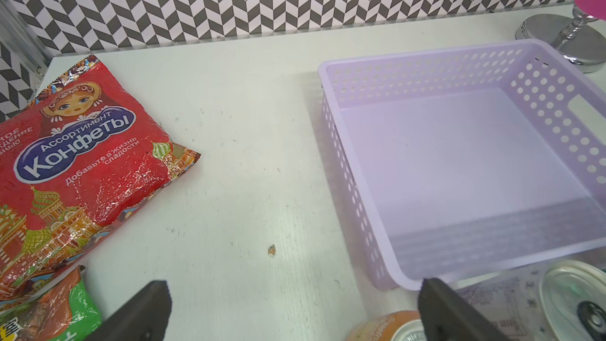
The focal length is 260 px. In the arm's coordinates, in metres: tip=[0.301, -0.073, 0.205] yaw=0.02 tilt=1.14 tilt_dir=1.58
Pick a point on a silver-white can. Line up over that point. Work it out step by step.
Silver-white can: pixel (561, 308)
Where the gripper would land: (280, 331)
Offset right in the picture ≈ 0.152 m
Offset up in the picture ≈ 0.000 m
Picture right, in the arm's axes = (cos(yaw), sin(yaw)) = (cos(0.02), sin(0.02)) = (1.000, 0.020)
Picture up, in the arm's axes = (-sin(yaw), cos(yaw)) = (-0.020, 1.000)
Move = offset right · picture right + offset up · picture up = 0.152 · (1.000, 0.020) + 0.000 · (-0.020, 1.000) = (0.152, 0.003) m
New position = tip + move = (0.301, -0.073) + (0.152, 0.003) = (0.453, -0.070) m
Length of the move = √(0.152² + 0.003²) = 0.152 m
Lined up before the move (within 0.02 m)? 0.152 ≥ 0.02, so no
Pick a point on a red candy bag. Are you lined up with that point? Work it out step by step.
Red candy bag: pixel (45, 183)
Where the gripper would land: (280, 331)
Offset right in the picture ≈ -0.263 m
Offset up in the picture ≈ 0.125 m
Picture right, in the arm's axes = (cos(yaw), sin(yaw)) = (cos(0.02), sin(0.02)) = (1.000, 0.020)
Picture up, in the arm's axes = (-sin(yaw), cos(yaw)) = (-0.020, 1.000)
Move = offset right · picture right + offset up · picture up = -0.263 · (1.000, 0.020) + 0.125 · (-0.020, 1.000) = (-0.266, 0.120) m
New position = tip + move = (0.301, -0.073) + (-0.266, 0.120) = (0.035, 0.047) m
Length of the move = √((-0.266)² + 0.120²) = 0.292 m
Lined up (within 0.02 m)? 0.292 ≥ 0.02, so no
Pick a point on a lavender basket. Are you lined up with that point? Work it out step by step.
Lavender basket: pixel (483, 145)
Where the gripper would land: (280, 331)
Offset right in the picture ≈ 0.290 m
Offset up in the picture ≈ 0.204 m
Picture right, in the arm's axes = (cos(yaw), sin(yaw)) = (cos(0.02), sin(0.02)) = (1.000, 0.020)
Picture up, in the arm's axes = (-sin(yaw), cos(yaw)) = (-0.020, 1.000)
Move = offset right · picture right + offset up · picture up = 0.290 · (1.000, 0.020) + 0.204 · (-0.020, 1.000) = (0.286, 0.210) m
New position = tip + move = (0.301, -0.073) + (0.286, 0.210) = (0.587, 0.137) m
Length of the move = √(0.286² + 0.210²) = 0.355 m
Lined up (within 0.02 m)? 0.355 ≥ 0.02, so no
